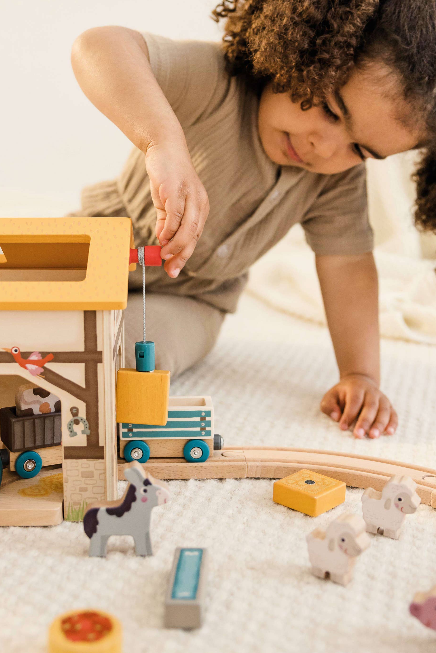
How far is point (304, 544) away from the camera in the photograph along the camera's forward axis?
60cm

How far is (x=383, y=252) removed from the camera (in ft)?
4.81

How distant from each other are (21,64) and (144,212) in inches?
37.6

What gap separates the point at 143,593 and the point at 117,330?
22 cm

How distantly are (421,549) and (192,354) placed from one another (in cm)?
53

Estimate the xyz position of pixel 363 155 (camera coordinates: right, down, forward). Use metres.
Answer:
(0.17, -0.20, 0.90)

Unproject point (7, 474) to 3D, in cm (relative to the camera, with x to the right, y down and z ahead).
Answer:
(-19, 13, 68)

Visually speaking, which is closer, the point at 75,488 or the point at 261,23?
the point at 75,488

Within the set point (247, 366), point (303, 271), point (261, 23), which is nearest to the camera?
point (261, 23)

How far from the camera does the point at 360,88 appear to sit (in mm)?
825

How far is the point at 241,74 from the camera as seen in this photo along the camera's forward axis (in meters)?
0.99

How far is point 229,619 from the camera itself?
19.7 inches

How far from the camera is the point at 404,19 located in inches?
31.6

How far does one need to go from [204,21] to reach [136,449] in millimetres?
1297

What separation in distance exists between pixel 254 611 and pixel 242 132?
2.17ft

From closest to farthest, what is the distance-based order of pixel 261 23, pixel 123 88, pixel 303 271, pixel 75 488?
pixel 75 488 → pixel 123 88 → pixel 261 23 → pixel 303 271

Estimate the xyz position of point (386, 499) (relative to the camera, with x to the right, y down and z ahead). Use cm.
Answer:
(13, 13, 61)

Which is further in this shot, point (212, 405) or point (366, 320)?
point (366, 320)

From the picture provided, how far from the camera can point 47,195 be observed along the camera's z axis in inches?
61.2

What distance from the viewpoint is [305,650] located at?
471 millimetres

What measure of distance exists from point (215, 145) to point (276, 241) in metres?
0.20

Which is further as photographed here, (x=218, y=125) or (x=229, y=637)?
(x=218, y=125)

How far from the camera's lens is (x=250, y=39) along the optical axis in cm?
92
